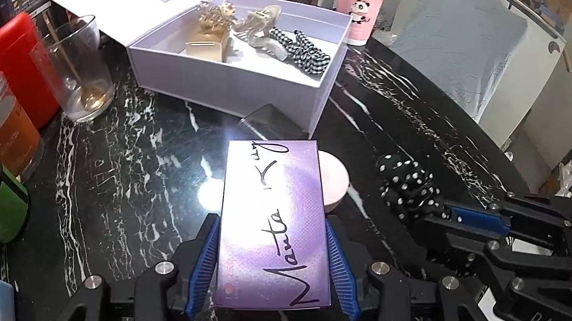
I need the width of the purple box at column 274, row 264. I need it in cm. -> About 5 cm across.
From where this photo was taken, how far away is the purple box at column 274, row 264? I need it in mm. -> 100 mm from the camera.
